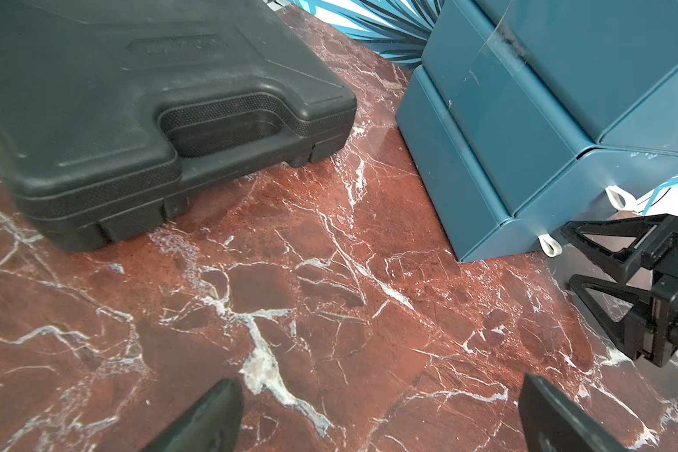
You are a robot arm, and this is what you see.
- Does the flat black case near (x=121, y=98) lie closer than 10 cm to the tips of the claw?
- no
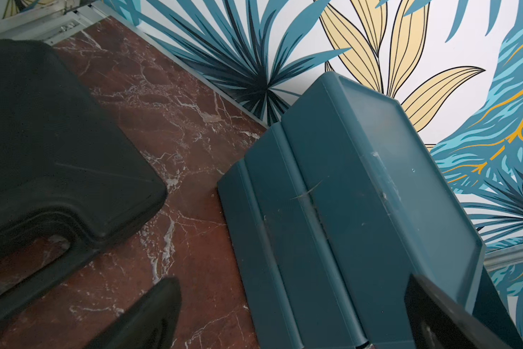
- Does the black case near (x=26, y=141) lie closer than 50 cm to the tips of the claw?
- yes
